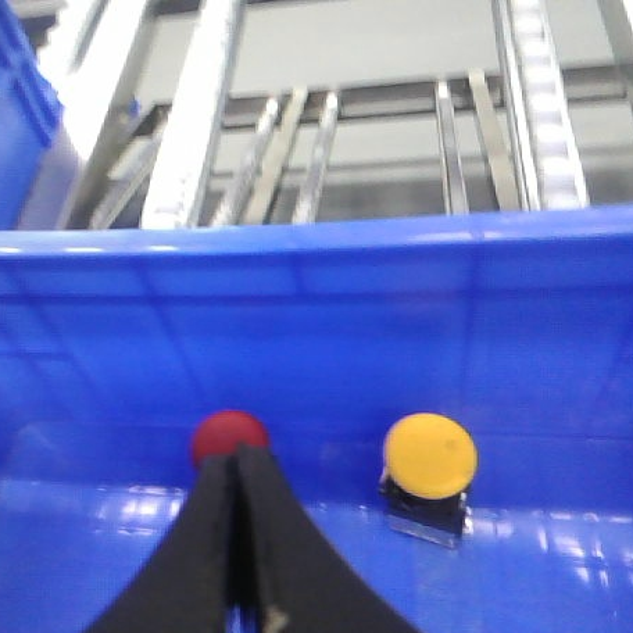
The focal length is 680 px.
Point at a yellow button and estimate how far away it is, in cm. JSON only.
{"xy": [431, 457], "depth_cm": 28.2}
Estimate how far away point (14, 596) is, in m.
0.36
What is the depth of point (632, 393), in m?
0.30
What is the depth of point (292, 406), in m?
0.36
